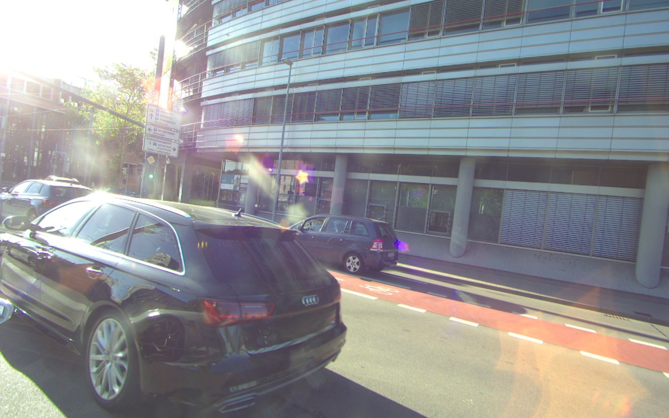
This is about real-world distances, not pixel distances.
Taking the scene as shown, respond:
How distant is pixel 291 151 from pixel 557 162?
1190 cm

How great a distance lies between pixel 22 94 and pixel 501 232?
75.5 m

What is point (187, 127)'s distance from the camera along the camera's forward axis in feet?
87.9

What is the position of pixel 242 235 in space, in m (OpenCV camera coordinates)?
(-0.65, 0.12, 2.39)

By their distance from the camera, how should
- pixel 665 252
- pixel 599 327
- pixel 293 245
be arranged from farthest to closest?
1. pixel 665 252
2. pixel 599 327
3. pixel 293 245

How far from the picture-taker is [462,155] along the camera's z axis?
1363cm

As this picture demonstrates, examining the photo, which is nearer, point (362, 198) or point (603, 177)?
point (603, 177)

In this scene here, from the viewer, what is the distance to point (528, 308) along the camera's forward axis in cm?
838

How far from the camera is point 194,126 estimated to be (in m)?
23.5

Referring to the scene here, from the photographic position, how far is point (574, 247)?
1266 cm

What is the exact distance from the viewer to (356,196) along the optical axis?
57.6 feet

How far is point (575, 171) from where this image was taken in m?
12.9

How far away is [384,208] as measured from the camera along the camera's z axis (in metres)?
16.5

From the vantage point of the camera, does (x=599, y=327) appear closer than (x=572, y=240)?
Yes

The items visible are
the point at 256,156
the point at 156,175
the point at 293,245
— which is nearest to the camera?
the point at 293,245

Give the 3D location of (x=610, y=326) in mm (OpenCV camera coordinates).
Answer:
(6053, 2304, 7584)

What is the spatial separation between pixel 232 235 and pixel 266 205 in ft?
61.6

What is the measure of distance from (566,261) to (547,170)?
11.1ft

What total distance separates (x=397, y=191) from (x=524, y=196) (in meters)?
5.21

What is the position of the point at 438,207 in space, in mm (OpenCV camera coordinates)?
(4585, -462, 15412)

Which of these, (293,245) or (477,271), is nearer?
(293,245)

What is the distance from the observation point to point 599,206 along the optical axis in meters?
12.3

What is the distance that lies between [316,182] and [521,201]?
10.1m
